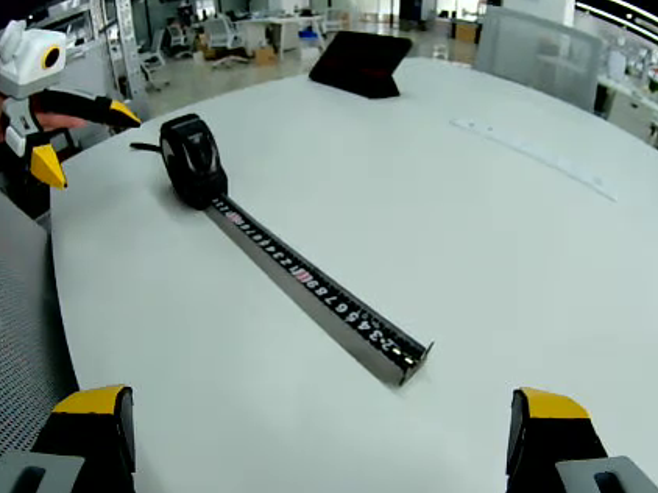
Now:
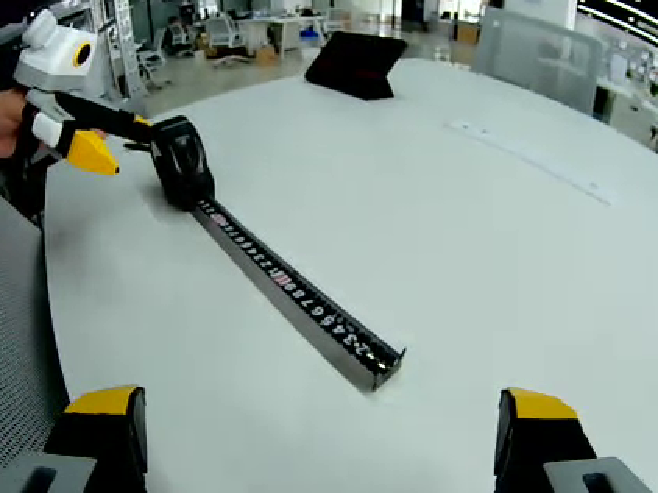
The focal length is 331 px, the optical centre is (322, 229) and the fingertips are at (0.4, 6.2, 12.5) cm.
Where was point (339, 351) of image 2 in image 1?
[365, 347]
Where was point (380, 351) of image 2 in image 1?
[406, 346]
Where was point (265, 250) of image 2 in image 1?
[284, 248]
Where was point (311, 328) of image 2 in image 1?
[335, 325]
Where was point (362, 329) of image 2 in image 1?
[387, 325]
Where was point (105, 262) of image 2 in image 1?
[114, 262]
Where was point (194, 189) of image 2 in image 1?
[206, 188]
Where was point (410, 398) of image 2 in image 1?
[433, 393]
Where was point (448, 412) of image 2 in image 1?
[470, 406]
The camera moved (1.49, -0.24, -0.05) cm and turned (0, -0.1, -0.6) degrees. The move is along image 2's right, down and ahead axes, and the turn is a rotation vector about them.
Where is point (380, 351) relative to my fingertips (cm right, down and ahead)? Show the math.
Same point in image 1: (406, 346)
Lens distortion: too large to triangulate
Depth ≈ 18.2 cm
Right of the camera ≈ 3.3 cm
Down from the camera ≈ 7.1 cm
Offset = (right, down, depth) - fingertips = (3.3, 7.1, 18.2) - (0.4, 6.2, 12.5) = (2.9, 0.9, 5.7) cm
Would the fingertips close on that exact spot? no
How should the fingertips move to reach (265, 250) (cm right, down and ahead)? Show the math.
Same point in image 1: (284, 248)
Lens distortion: small
Corrected for the turn = (284, 248) rotated by (0, 0.1, 0.6) degrees = (284, 248)
Shift in x = 284 - 265 = 19 px
Pixels from centre = 284 - 322 = -38 px
Depth = (focal length · move right - pixels from centre · move ahead) / shift = (331 · 1.49 - (-38) · (-0.05)) / 19 = (493.19 - 1.9) / 19 = 491.29 / 19 = 25.9 cm
Right of the camera = (x - centre x) · depth / focal length = (265 - 322) · 25.9 / 331 = -4.5 cm
Down from the camera = (y - centre y) · depth / focal length = (250 - 229) · 25.9 / 331 = 1.6 cm
Offset = (right, down, depth) - fingertips = (-4.5, 1.6, 25.9) - (0.4, 6.2, 12.5) = (-4.9, -4.6, 13.4) cm
Would the fingertips close on that exact spot? no
